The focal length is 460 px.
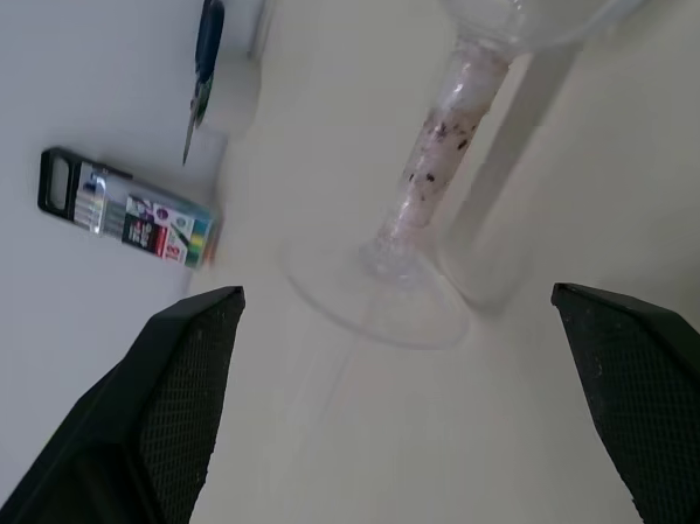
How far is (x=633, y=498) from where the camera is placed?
0.075 meters

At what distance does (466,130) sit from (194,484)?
119 millimetres

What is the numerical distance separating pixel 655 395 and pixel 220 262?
0.525 metres

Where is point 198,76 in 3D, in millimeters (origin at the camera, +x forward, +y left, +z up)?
(487, 162, 198)

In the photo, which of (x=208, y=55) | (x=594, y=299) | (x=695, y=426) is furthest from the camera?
(x=208, y=55)

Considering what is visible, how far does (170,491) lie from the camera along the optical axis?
0.212 feet

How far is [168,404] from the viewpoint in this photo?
6.4cm

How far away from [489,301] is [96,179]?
0.526 metres

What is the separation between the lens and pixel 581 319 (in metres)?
0.091

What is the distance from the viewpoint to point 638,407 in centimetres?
7.4

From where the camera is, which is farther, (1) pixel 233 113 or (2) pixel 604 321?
(1) pixel 233 113

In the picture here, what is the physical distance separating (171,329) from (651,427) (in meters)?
0.076

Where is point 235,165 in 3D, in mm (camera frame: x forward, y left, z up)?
(545, 136, 115)

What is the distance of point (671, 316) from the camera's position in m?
0.074

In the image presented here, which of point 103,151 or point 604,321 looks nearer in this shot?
point 604,321

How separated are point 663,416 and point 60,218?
2.094 feet

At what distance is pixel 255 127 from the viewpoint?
0.486 m

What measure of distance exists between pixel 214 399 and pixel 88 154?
1.909 ft

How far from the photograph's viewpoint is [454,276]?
16.0 cm

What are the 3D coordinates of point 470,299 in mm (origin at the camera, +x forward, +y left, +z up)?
(152, -40, -12)

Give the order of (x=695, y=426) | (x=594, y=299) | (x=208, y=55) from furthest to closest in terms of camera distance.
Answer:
1. (x=208, y=55)
2. (x=594, y=299)
3. (x=695, y=426)

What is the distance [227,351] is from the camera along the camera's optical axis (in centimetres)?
9.0

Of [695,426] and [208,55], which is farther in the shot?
[208,55]
